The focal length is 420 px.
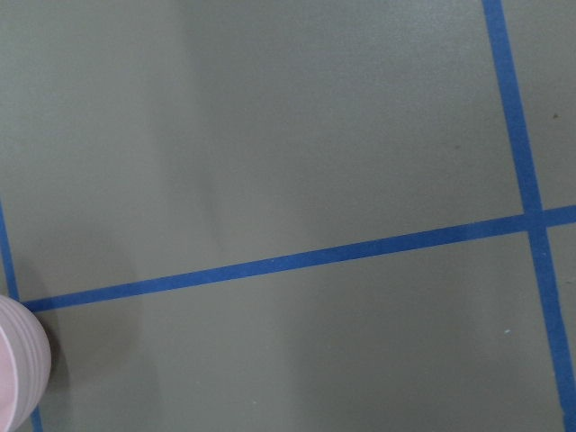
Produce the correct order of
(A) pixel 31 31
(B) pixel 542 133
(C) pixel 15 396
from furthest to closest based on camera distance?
(A) pixel 31 31
(C) pixel 15 396
(B) pixel 542 133

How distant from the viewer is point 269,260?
0.29m

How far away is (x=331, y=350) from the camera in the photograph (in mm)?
280

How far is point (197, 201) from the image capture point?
302mm

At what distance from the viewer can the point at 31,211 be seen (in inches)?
13.38

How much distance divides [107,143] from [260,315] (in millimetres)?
176

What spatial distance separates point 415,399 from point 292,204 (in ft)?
0.49

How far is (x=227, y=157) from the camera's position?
11.60 inches

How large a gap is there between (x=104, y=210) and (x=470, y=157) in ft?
0.87

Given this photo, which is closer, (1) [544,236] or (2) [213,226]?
(1) [544,236]

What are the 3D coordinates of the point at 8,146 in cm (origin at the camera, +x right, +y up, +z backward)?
(-23.2, 5.7, -34.4)

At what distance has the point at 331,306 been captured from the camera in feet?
0.92

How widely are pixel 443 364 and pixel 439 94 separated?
17.0 cm

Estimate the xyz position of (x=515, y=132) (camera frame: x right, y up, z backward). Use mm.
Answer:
(135, 49, -247)

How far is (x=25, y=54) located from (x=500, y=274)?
390mm

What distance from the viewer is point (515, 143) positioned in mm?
247

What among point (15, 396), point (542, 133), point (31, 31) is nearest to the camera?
point (542, 133)

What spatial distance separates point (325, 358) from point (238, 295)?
0.07m

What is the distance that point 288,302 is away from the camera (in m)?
0.29

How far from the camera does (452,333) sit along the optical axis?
0.853ft

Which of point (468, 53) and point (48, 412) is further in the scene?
point (48, 412)

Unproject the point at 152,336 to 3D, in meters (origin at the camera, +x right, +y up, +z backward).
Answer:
(-0.103, -0.092, -0.315)
